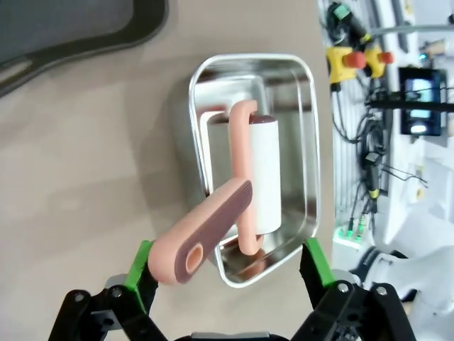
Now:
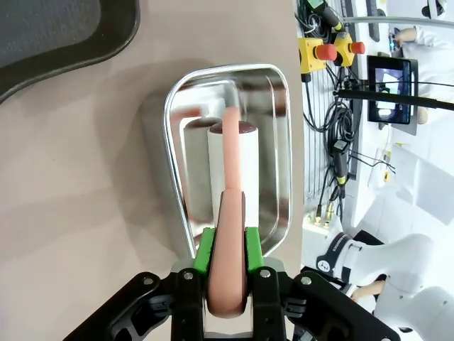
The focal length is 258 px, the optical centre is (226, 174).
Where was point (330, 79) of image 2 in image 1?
[361, 91]
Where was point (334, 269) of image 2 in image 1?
[364, 284]
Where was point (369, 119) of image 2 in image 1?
[400, 132]
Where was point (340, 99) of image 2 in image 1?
[371, 111]
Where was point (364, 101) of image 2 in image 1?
[395, 113]
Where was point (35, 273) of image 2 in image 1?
[53, 251]
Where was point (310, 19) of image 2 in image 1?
[338, 29]
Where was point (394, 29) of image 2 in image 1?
[424, 43]
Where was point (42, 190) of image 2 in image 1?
[69, 167]
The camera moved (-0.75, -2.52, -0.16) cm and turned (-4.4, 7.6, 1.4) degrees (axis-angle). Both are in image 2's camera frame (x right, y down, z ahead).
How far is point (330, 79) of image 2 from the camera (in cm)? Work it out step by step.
Match in image 1: (361, 91)
Lens distortion: too large to triangulate
Estimated depth ~ 68.1 cm
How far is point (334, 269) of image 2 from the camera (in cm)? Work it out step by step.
Match in image 1: (364, 284)
Lens distortion: too large to triangulate
Estimated depth ~ 59.7 cm
